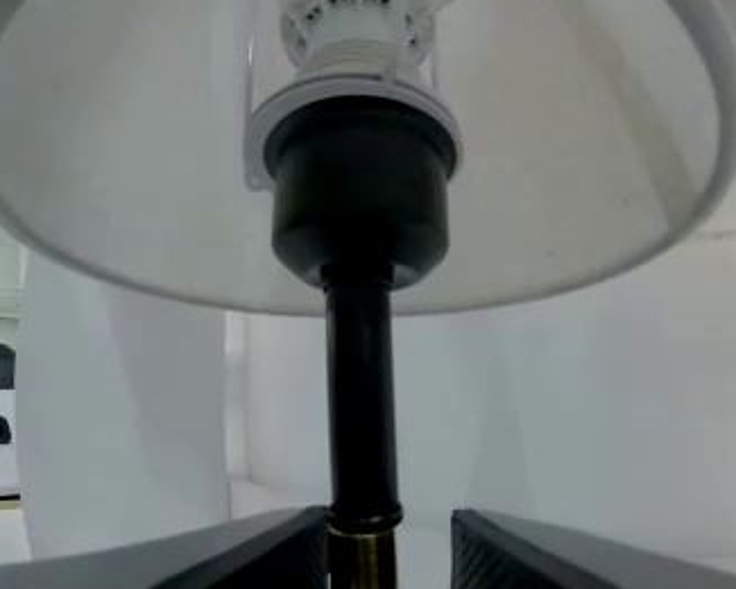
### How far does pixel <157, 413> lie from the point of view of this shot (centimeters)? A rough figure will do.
Pixel <157, 413> sits about 32 cm away.

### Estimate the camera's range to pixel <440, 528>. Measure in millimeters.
227 mm.

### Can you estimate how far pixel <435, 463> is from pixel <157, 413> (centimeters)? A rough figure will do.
approx 29 cm

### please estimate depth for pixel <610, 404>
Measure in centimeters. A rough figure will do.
I'd say 18 cm.

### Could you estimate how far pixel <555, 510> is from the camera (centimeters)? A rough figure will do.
Approximately 18 cm.

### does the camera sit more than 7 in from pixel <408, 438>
yes

